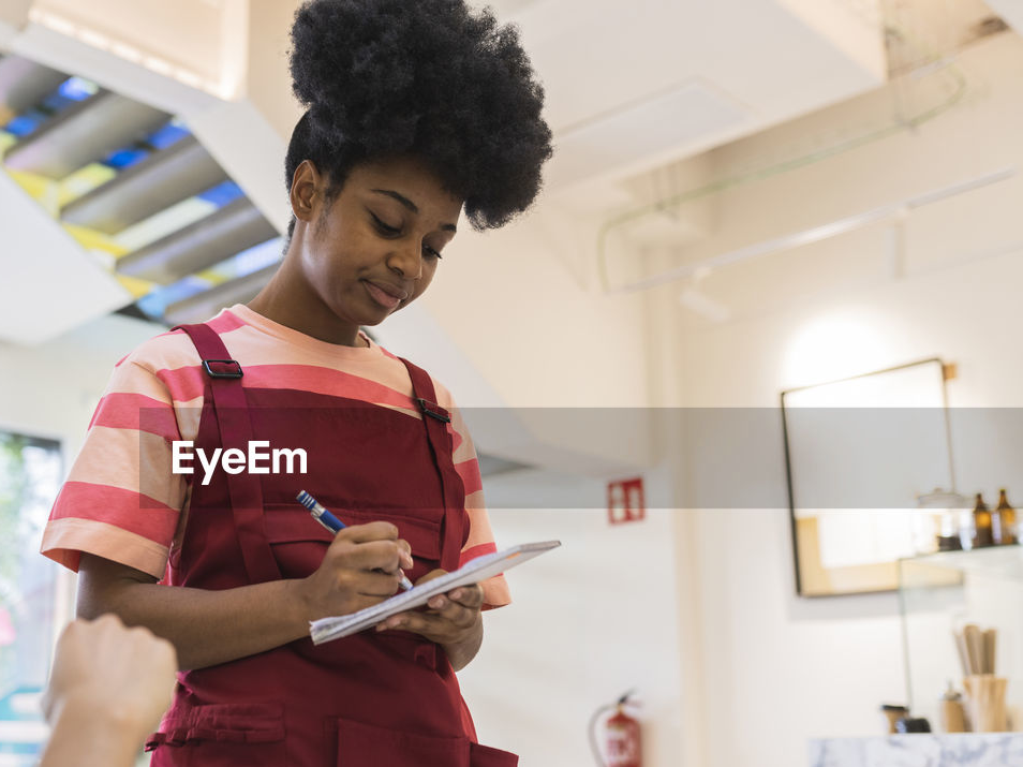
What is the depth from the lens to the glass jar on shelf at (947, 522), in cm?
458.6
